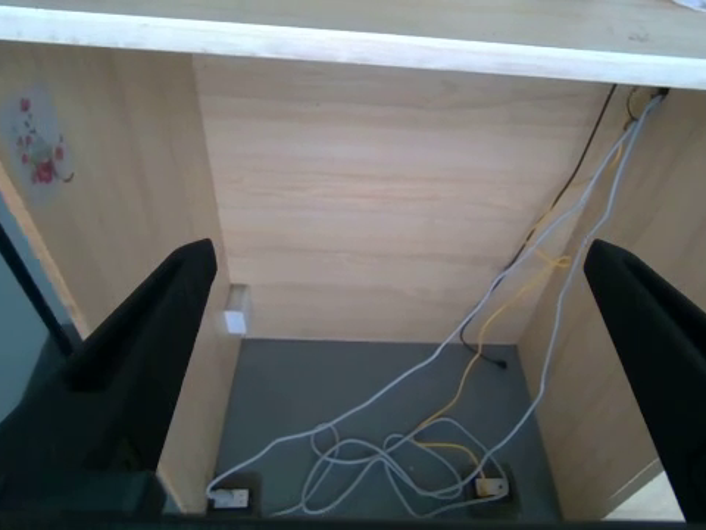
Prompt: When you look at this picture and think about how far things are from the camera, which would you say is nearer, the surface at [118, 175] or the surface at [636, 145]?
Response: surface at [118, 175]

Prompt: The surface at [319, 460] from the surface at [383, 208], distance in inches? Number only.
Response: 22.1

Prompt: Depth reading at the surface at [690, 471] in inches? Number only.
Response: 3.5

Prompt: In this picture, how far from the camera is the surface at [455, 221] in inches? Number only.
Response: 39.2

